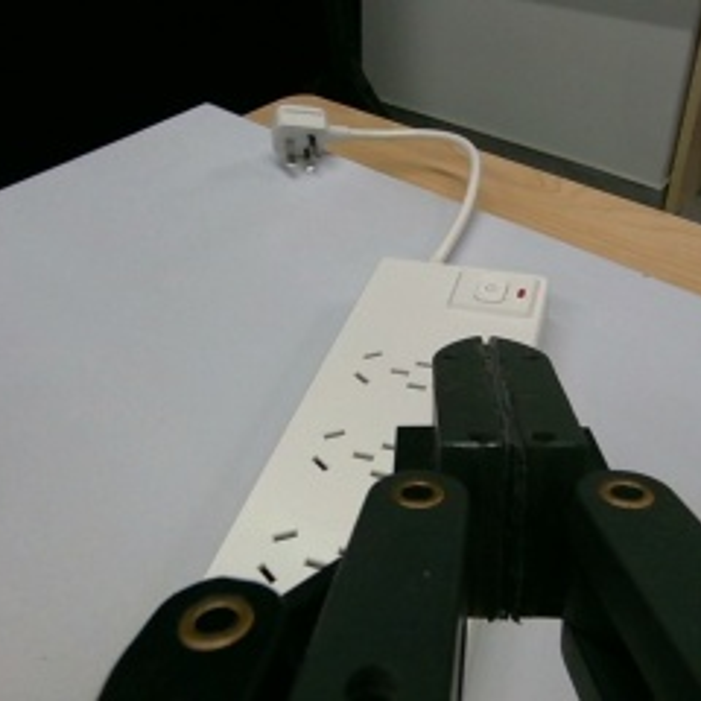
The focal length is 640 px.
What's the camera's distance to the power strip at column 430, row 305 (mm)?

291 mm

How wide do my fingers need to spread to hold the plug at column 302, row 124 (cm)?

4 cm

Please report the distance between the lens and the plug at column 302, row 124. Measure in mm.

427 mm

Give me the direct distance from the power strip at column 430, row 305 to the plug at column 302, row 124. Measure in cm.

21 cm

